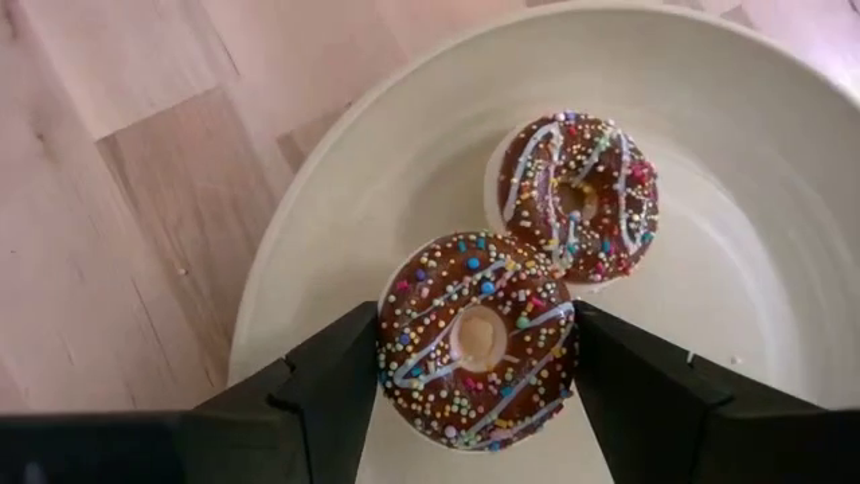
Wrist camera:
For the part of the white plate at x=742, y=123 to be deleted by the crop, which half of the frame should be trimmed off, right or left?
right
Hit the white plate at x=742, y=123 from its left side, as seen in the image: would it move toward the picture's middle?
no
